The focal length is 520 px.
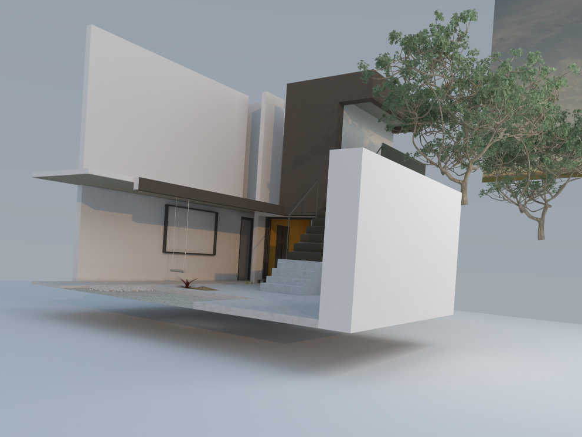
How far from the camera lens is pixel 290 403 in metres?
5.38

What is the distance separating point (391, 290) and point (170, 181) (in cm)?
829

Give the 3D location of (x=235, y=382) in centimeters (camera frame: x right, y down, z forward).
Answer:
(-68, 198, 614)

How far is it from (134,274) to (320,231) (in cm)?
481

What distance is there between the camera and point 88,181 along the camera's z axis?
36.6ft

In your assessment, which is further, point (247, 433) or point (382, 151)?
point (382, 151)

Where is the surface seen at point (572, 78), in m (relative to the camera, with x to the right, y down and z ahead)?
(11.52, -5.69, 21.72)

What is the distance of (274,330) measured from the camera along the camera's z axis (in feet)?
34.9

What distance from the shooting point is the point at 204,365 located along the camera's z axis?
6963 mm

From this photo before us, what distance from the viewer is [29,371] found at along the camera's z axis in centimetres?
606

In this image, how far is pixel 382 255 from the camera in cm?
720

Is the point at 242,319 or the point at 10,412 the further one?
the point at 242,319

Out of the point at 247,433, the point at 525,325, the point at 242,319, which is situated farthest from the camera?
the point at 525,325

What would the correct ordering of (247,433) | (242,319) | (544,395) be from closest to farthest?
(247,433) < (544,395) < (242,319)

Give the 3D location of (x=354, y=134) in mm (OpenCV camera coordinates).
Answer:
(1799, -2365, 14966)

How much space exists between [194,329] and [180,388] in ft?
14.7

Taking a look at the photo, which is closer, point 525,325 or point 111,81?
point 111,81

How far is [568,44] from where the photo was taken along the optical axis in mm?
22042

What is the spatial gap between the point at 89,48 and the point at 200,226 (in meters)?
5.27

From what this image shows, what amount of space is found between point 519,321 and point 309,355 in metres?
10.4

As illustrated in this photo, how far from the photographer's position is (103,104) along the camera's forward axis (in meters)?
12.3

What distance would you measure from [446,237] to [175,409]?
6.20m

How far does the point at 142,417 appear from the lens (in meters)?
4.61
